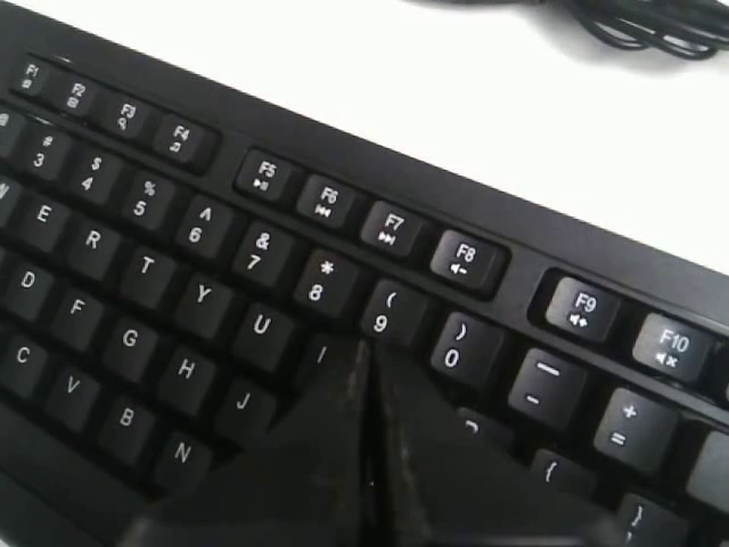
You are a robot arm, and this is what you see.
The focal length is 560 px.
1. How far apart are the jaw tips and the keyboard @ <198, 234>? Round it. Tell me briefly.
7 cm in a straight line.
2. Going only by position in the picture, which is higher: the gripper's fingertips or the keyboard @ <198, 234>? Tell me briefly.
The keyboard @ <198, 234> is higher in the picture.
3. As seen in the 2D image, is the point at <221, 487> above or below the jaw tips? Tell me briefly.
The point at <221, 487> appears below the jaw tips in the 2D image.
